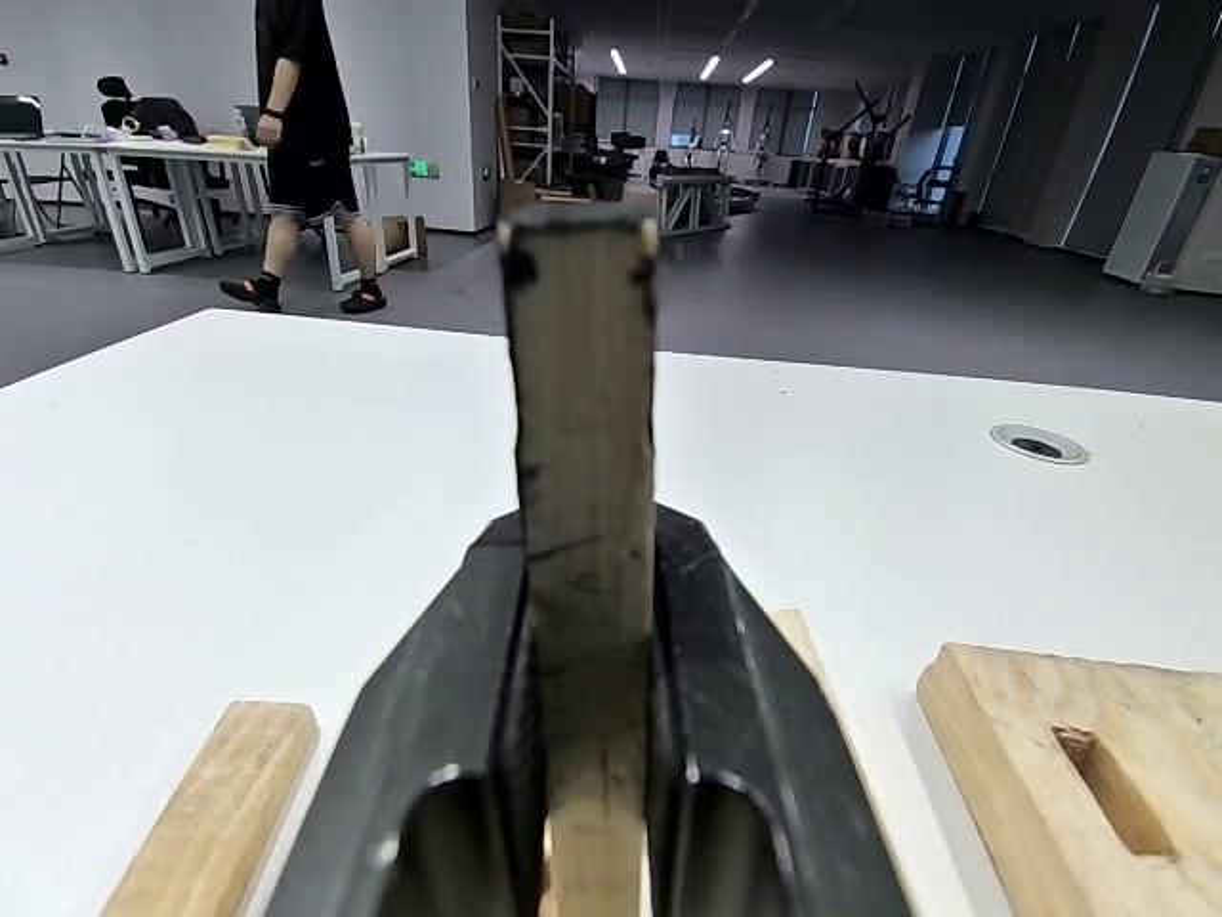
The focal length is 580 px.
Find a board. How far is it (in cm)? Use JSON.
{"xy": [197, 860], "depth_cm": 13.3}
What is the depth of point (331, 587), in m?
0.236
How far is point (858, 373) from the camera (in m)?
0.507
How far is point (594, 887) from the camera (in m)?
0.080
